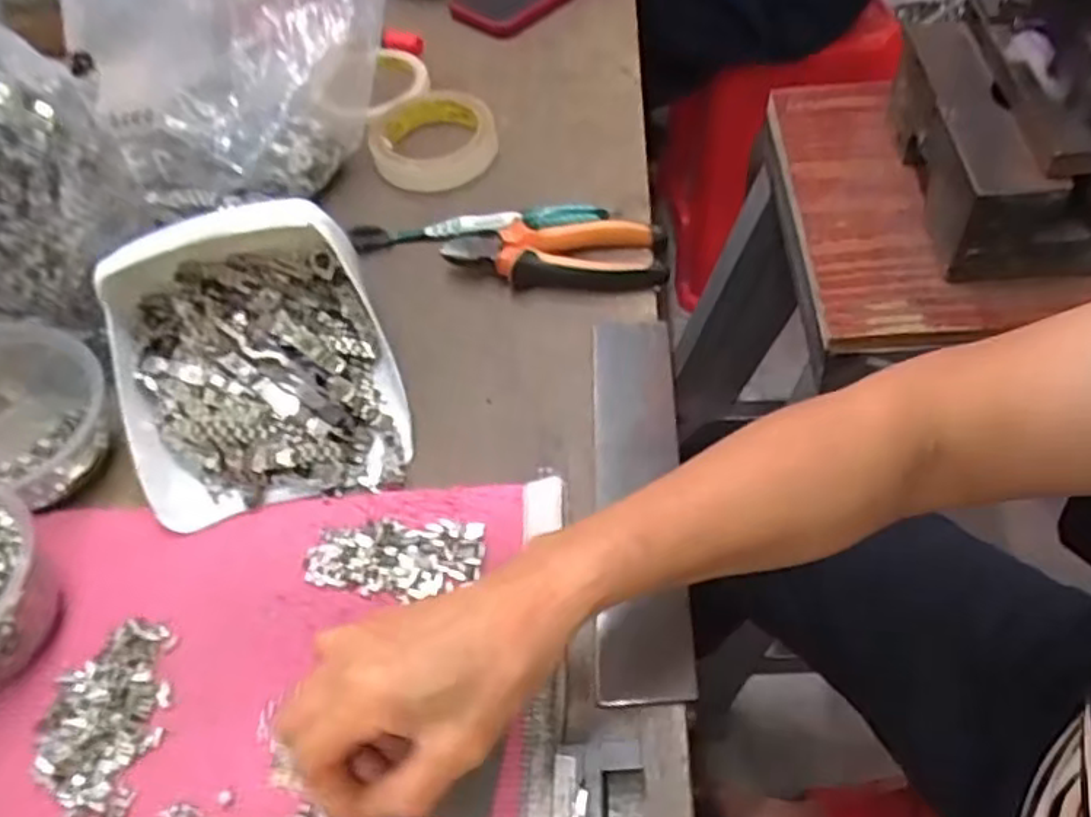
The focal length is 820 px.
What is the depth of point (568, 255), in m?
0.559
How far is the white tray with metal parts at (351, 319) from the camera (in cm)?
48.4
